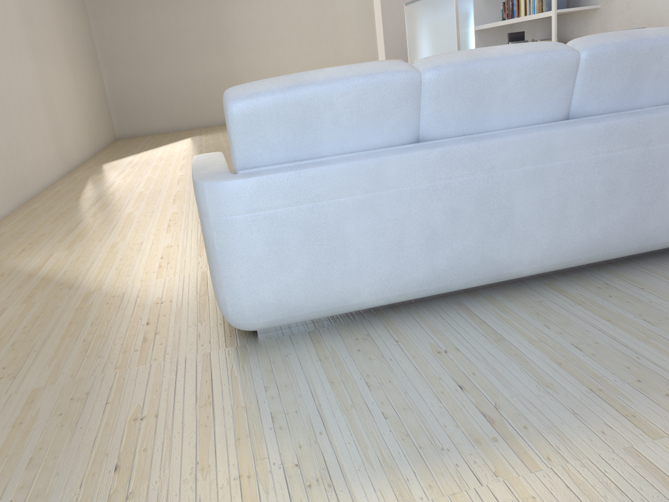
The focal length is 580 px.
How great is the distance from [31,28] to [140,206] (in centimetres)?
367

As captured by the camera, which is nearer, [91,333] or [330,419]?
[330,419]

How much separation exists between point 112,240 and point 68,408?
2.06 m

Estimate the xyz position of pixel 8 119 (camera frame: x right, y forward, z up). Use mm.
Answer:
(-2996, 5319, 1209)

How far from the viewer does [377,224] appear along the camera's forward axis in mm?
1895

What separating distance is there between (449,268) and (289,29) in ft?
34.7

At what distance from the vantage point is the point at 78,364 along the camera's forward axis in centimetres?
198

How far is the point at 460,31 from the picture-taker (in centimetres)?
657

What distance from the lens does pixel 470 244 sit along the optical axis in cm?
199

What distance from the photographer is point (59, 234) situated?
3.92 m

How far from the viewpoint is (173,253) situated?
3141 mm

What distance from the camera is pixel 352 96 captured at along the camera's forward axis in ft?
6.04

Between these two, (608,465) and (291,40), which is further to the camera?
(291,40)

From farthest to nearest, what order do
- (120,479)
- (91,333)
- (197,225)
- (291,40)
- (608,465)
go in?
(291,40), (197,225), (91,333), (120,479), (608,465)

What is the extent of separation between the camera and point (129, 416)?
1.62m

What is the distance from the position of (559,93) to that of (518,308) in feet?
2.51

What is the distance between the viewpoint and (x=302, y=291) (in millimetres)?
1902

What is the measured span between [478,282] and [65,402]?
1404 mm

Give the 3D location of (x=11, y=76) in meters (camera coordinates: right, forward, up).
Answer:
(-3.14, 5.63, 1.70)

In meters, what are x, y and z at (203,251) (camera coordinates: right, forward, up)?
(-0.71, 3.12, 0.00)

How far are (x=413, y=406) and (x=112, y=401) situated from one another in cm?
89

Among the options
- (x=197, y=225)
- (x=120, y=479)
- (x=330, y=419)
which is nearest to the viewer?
(x=120, y=479)

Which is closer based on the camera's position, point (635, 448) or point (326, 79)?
point (635, 448)
